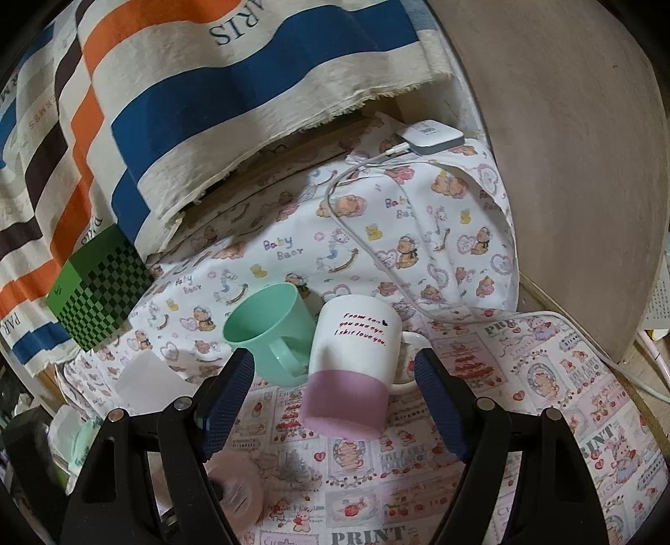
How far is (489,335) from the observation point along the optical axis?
0.22 metres

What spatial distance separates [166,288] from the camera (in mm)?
280

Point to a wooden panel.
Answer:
(565, 167)

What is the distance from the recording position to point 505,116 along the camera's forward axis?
161 mm

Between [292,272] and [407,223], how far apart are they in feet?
0.44

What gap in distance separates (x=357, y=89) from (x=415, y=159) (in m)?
0.09

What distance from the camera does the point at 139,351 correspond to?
310mm

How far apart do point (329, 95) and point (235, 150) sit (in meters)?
0.10

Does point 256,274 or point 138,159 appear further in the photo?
point 256,274

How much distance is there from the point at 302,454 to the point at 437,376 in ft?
0.56

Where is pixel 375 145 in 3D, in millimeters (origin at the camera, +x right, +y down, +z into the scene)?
(51, -173, 288)

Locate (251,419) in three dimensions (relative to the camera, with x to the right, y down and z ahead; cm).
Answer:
(-9.3, 15.0, 24.5)

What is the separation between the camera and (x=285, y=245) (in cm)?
25.5

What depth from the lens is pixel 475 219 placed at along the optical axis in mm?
259

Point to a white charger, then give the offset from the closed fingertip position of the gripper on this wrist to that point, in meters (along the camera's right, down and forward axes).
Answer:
(431,134), offset (0.106, -0.202, 0.108)

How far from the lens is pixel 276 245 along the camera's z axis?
0.836 ft

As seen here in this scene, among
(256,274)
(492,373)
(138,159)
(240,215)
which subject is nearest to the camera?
(138,159)

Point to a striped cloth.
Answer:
(235, 84)

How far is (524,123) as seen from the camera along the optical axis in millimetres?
143

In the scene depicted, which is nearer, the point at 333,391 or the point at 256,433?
the point at 333,391
